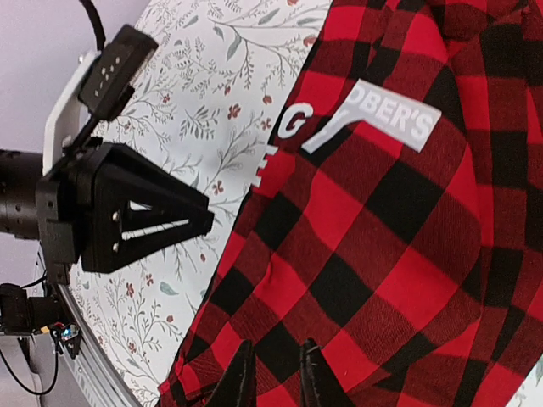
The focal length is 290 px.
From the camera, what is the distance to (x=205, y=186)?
0.282m

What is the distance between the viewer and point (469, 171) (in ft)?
0.449

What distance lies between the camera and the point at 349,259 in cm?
17.6

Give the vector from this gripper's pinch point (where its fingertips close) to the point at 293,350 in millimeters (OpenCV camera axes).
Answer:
(14, 59, 103)

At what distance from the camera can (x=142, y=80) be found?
39.5 centimetres

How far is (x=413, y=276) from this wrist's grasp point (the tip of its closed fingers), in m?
0.096

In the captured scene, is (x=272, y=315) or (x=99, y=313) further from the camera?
(x=99, y=313)

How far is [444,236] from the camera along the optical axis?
0.456ft

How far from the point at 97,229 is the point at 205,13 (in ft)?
1.167

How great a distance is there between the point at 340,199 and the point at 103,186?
14.0 centimetres

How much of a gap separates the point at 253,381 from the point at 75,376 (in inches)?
22.09

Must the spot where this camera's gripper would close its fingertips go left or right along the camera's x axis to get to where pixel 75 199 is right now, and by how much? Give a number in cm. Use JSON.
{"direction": "left", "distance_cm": 10.5}

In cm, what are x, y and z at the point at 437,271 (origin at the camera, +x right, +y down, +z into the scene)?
(9.1, 3.9, 13.9)

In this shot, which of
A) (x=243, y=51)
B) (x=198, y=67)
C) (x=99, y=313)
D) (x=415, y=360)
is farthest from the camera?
(x=99, y=313)

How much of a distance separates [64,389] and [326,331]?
2.044ft

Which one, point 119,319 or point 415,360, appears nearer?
point 415,360

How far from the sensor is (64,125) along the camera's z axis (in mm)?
127

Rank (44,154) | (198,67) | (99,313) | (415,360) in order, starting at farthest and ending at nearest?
(99,313)
(198,67)
(415,360)
(44,154)

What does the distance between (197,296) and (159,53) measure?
0.358 metres

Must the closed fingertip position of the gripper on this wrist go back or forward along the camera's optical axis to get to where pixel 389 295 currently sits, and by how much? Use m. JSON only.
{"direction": "forward", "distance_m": 0.063}

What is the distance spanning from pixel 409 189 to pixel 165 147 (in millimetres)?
277

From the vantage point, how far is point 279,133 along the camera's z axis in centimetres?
23.6

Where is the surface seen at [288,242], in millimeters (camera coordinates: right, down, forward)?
(12, 29, 208)

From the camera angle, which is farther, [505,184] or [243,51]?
[243,51]

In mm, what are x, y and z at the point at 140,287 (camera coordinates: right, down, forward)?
(-159, 102, 312)

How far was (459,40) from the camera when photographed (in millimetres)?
170

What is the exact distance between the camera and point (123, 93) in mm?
135
